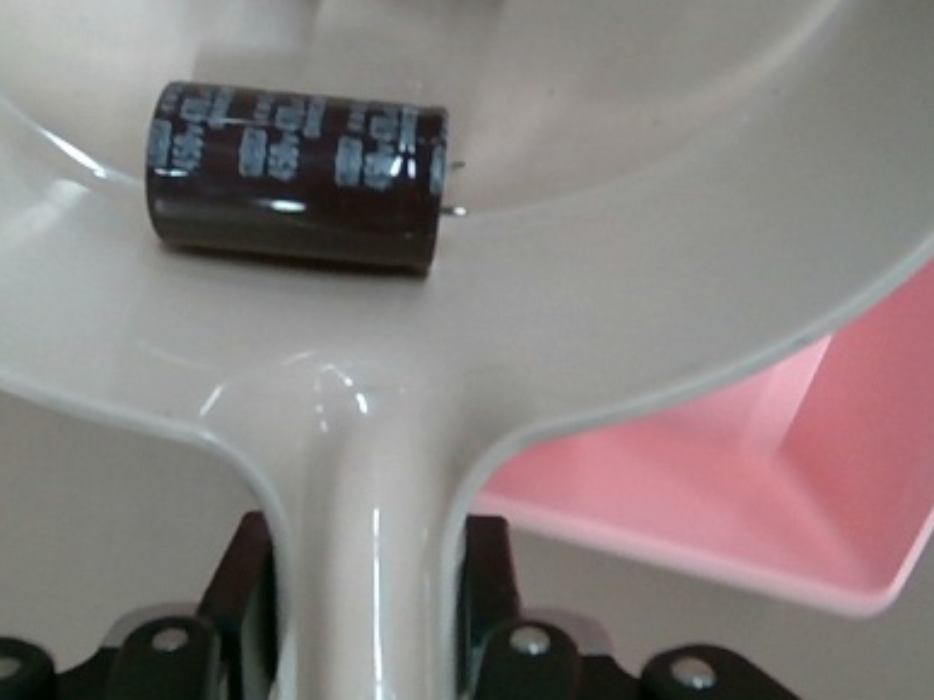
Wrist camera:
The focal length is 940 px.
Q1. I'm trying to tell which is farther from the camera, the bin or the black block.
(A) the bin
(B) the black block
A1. (A) the bin

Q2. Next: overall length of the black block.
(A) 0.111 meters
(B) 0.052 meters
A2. (B) 0.052 meters

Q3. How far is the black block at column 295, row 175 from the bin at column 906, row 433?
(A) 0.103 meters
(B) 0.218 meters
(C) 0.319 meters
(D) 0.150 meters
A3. (C) 0.319 meters

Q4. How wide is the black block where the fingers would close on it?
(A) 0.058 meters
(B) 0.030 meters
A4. (B) 0.030 meters

